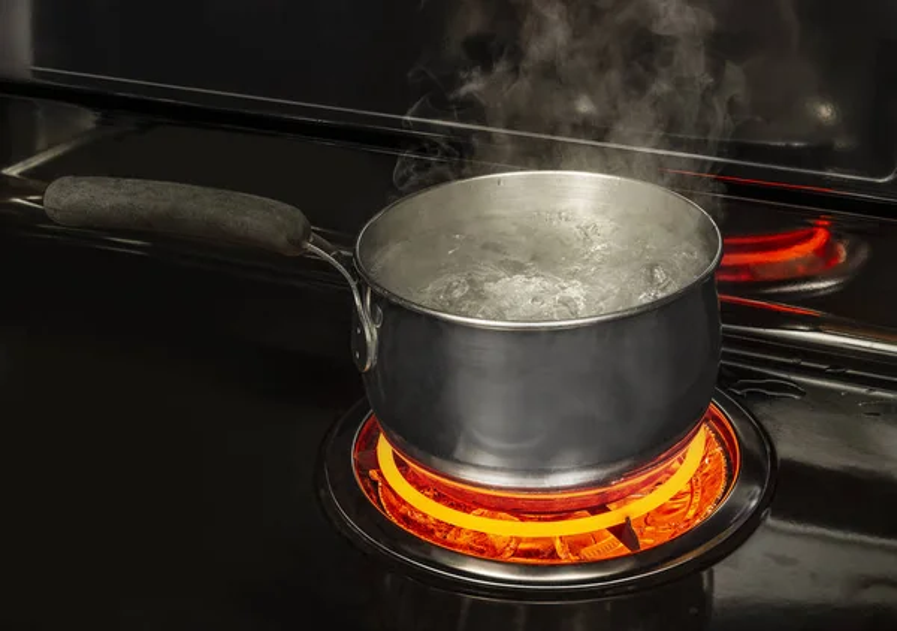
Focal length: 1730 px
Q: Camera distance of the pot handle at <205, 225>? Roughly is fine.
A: 33 in.
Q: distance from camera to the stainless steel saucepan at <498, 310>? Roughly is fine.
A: 32 in.
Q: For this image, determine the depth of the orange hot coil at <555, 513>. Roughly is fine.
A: 32 in.
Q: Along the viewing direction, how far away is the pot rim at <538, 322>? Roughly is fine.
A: 28 in.
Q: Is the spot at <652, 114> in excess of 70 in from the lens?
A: No.
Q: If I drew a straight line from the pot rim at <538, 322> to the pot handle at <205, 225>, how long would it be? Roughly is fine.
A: 8 in.
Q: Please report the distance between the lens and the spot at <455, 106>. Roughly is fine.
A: 38 in.
